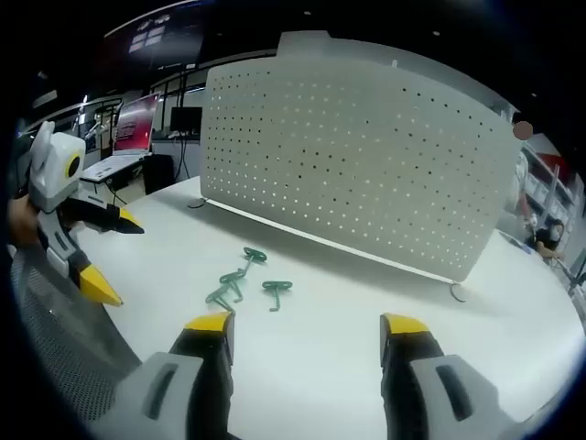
Q1. Let me know the depth of point (344, 387). A rough figure will do.
A1. About 6 inches.

Q2. does point (358, 126) exceed 6 inches in distance from the camera
Reply YES or NO.
A2. YES.

Q3. What's the camera depth reading for point (139, 204)? A rough figure will do.
A3. About 17 inches.

Q4. What distance separates point (437, 313) from the camera? A rough figure will do.
A4. About 10 inches.

Q5. Say the depth of point (181, 282). A rough figure will do.
A5. About 10 inches.

Q6. From the camera's point of view, which is nearer: point (215, 177) or point (401, 169)?
A6. Point (401, 169).

Q7. distance from point (181, 282) to point (344, 387)? A rough figure will do.
A7. About 11 inches.

